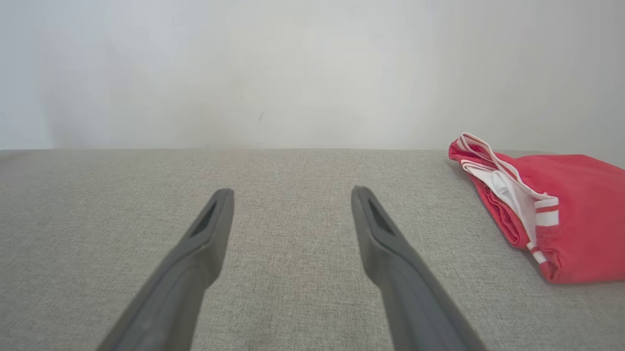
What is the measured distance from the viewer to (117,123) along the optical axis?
579 millimetres

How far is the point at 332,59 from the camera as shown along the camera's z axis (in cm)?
49.8

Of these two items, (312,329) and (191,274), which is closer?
(191,274)

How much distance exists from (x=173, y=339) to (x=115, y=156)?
388 millimetres

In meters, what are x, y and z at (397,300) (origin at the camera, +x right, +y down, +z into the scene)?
(0.020, 0.030, 0.070)

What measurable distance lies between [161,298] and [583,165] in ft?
1.281

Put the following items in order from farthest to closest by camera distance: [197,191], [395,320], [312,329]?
[197,191] > [312,329] > [395,320]

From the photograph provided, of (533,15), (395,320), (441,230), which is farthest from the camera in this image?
(533,15)

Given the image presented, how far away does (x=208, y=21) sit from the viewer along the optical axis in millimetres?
484

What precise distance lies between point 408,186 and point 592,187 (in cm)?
14.6

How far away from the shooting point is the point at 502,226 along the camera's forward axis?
239 mm

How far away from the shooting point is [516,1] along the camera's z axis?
1.449 feet

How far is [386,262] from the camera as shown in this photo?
0.258ft

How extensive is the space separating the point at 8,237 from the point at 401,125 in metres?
0.540

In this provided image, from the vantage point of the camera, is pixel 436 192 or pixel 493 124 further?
pixel 493 124

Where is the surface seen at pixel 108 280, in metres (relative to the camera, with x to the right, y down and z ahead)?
(-0.141, 0.073, 0.193)

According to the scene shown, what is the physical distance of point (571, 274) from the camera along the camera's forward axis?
0.186 m

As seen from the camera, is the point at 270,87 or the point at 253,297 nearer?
the point at 253,297

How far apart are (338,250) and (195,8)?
46.7 centimetres

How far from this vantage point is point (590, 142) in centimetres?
52.4

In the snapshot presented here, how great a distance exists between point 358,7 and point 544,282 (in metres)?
0.433

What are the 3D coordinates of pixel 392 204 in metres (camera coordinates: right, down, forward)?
(0.072, 0.027, 0.270)

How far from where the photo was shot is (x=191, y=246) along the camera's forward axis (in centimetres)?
8.1
